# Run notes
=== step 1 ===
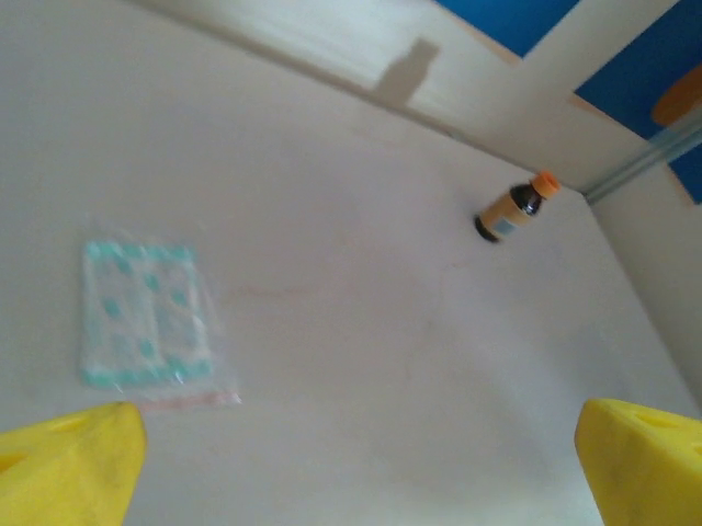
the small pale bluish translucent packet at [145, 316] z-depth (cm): 25.9
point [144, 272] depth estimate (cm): 27.2
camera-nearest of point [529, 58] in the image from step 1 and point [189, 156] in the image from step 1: point [189, 156] in the image from step 1
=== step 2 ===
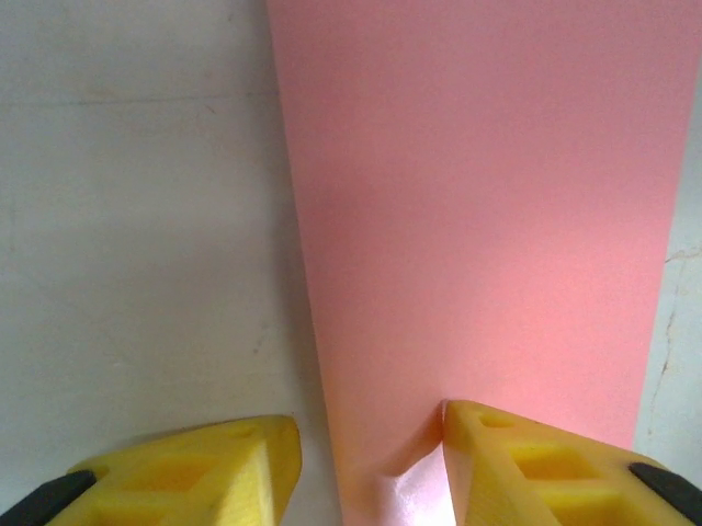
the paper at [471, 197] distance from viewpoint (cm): 8.4
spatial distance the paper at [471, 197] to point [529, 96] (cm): 2.2
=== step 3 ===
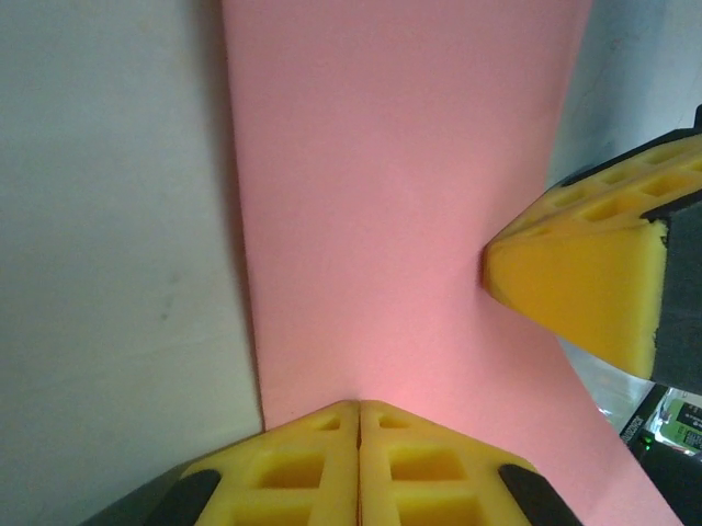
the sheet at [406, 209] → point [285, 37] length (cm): 4.1
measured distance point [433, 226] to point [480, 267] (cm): 2.7
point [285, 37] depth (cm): 6.0
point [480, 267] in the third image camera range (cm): 11.5
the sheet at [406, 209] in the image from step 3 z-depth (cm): 8.8
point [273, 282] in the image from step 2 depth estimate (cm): 7.8
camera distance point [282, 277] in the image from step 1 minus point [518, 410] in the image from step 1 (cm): -7.5
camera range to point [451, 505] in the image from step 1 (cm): 31.7
